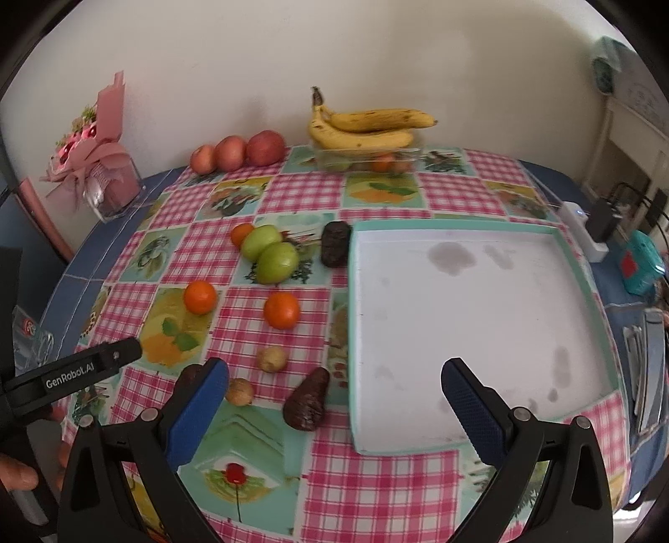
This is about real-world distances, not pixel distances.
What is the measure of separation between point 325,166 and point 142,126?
559 mm

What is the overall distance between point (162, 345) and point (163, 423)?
0.242m

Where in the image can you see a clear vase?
[98, 167]

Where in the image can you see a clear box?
(368, 161)

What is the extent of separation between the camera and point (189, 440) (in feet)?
0.208

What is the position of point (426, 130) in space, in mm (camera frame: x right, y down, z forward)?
(193, -324, 434)

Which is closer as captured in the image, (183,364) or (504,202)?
(183,364)

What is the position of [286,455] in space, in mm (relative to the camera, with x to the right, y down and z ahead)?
(-38, 139, 176)

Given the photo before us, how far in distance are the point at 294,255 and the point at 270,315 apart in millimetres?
72

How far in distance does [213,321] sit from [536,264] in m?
0.398

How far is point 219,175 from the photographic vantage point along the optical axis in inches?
18.41

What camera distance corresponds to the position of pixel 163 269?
1.051 feet

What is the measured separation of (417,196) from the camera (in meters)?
0.339

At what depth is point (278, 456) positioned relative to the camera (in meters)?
0.176

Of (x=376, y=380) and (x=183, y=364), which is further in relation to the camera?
(x=183, y=364)

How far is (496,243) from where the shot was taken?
0.906 ft

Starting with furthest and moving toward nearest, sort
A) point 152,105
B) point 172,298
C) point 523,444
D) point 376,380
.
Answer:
point 152,105
point 172,298
point 376,380
point 523,444

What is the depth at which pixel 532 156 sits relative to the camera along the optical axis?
40.6cm

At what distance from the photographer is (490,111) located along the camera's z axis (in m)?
0.362

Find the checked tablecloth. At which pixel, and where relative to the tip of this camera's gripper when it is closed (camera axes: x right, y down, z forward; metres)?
(293, 192), offset (-0.063, -0.182, 0.244)

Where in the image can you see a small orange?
(241, 234)
